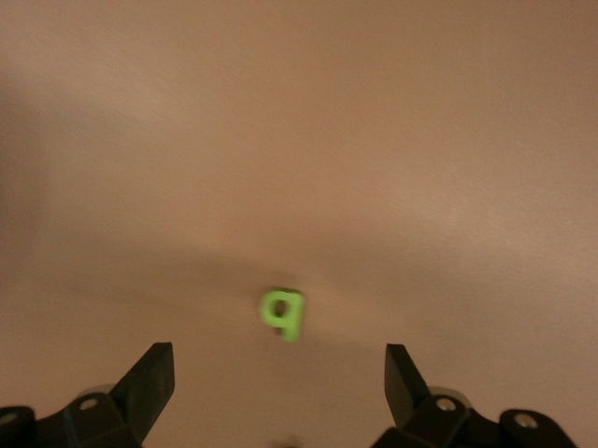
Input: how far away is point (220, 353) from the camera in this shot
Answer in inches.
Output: roughly 9.2 in
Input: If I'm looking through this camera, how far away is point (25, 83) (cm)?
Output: roughly 20.3 cm
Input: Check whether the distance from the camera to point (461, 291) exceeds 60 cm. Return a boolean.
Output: false
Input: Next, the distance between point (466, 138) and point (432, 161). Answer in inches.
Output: roughly 1.1 in
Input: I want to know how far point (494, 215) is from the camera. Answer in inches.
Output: roughly 9.4 in
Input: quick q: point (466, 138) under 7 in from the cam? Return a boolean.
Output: false
